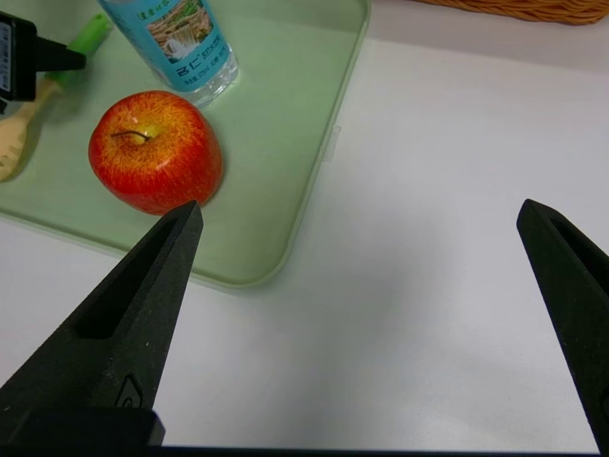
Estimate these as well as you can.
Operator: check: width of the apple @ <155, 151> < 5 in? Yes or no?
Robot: yes
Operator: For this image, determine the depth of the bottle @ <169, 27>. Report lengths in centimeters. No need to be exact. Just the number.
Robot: 26
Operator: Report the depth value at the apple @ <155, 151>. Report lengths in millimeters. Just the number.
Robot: 243
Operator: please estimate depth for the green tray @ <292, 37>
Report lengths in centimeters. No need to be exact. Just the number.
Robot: 34
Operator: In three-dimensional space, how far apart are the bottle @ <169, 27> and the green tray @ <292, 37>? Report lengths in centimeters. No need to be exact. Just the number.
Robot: 12
